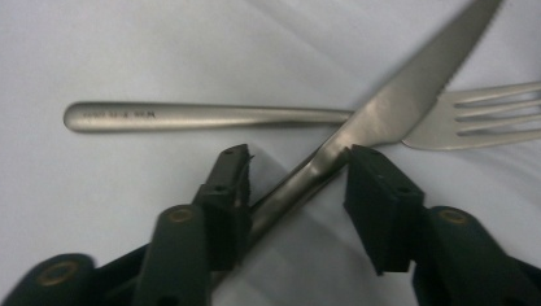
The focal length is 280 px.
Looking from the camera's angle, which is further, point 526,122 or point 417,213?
point 526,122

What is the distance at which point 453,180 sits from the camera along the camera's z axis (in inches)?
4.32

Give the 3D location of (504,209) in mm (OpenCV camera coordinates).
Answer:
(90, 22, 108)

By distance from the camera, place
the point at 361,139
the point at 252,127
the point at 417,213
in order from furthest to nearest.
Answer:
the point at 252,127 → the point at 361,139 → the point at 417,213

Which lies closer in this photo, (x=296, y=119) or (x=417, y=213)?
(x=417, y=213)

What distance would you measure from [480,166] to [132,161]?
138 mm

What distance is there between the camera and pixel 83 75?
0.12 meters

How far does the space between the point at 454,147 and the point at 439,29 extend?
2.09 inches

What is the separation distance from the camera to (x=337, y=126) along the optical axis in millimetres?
105

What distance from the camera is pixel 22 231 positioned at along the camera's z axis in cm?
10.8

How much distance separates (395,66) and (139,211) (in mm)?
120

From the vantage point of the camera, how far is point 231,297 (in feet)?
0.34

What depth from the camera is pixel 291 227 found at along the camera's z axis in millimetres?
108

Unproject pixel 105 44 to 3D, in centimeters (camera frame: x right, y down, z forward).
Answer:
(-7.2, -4.7, 12.2)

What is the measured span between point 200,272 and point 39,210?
9.7 centimetres

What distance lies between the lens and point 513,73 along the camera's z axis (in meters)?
0.12

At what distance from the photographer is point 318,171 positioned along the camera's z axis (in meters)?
0.09

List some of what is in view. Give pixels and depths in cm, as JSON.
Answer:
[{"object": "steel fork", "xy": [210, 116], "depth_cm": 11.2}, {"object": "steel knife", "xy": [413, 83], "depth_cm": 9.7}]
